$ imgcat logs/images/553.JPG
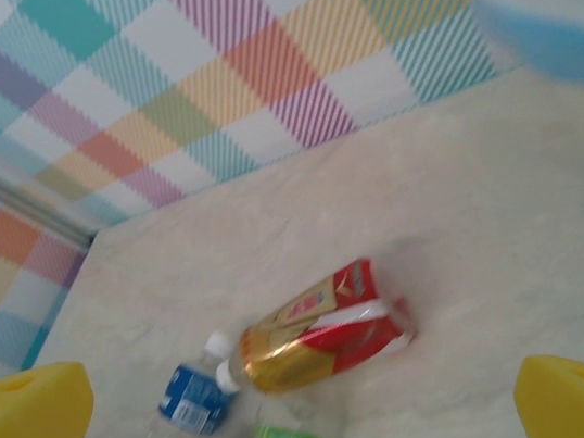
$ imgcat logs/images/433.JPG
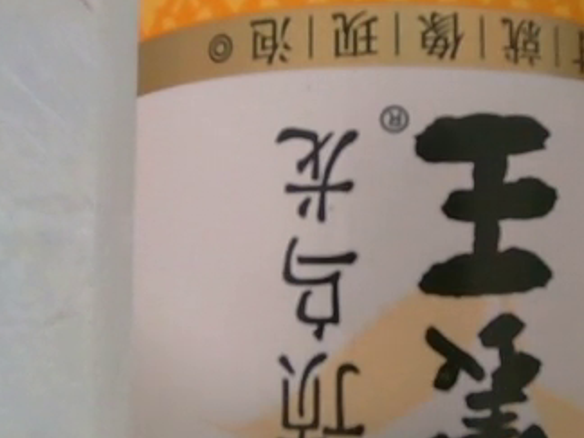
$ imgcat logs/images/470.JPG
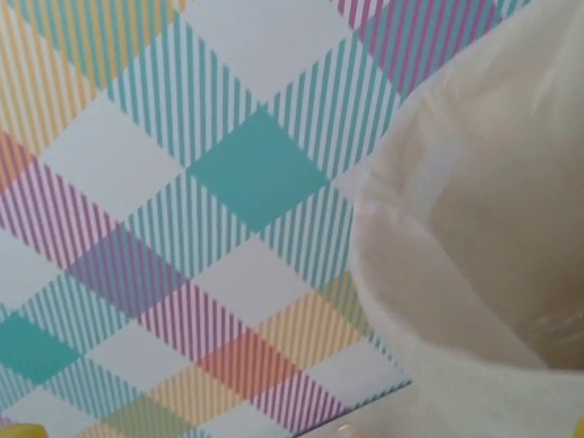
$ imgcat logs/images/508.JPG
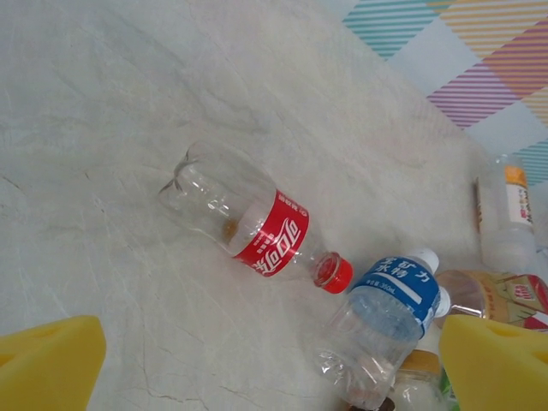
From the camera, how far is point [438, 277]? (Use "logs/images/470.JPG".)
~282 mm

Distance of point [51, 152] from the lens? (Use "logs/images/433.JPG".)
~200 mm

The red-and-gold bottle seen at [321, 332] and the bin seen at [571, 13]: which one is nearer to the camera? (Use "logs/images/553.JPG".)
the bin

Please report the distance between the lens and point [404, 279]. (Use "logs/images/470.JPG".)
~263 mm

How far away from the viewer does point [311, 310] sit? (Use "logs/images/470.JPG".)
~530 mm

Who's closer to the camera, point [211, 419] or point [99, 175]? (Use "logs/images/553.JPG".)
point [211, 419]

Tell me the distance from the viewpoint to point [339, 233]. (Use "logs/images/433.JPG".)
~56 mm

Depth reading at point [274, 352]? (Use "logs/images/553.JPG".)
~346 mm

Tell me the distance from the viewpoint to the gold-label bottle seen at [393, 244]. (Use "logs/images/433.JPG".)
~55 mm

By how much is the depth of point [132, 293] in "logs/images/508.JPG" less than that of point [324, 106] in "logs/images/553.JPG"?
314 mm

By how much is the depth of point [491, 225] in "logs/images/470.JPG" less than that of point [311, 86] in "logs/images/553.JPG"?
156 mm

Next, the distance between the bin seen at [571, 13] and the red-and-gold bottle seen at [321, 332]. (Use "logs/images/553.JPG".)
~253 mm

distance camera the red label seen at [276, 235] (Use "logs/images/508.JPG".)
~227 mm

